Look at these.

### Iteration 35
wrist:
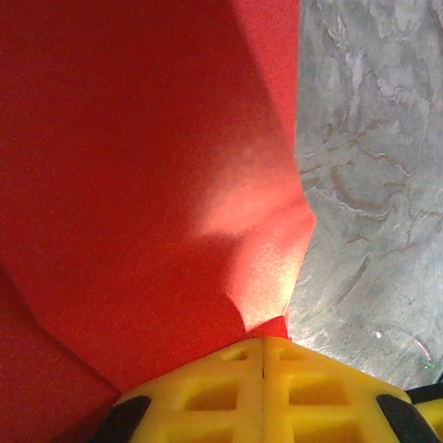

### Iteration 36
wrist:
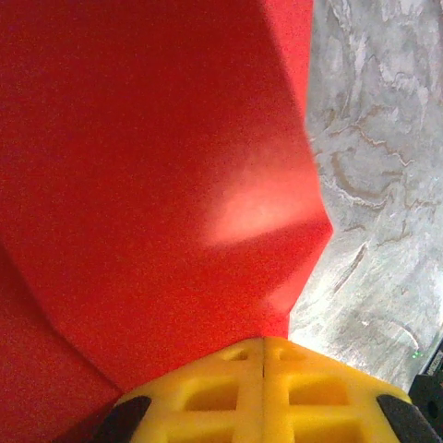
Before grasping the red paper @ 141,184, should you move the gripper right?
no
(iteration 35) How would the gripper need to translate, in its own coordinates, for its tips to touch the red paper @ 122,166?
0.8 inches to the left, then 2.2 inches up, then 0.7 inches back
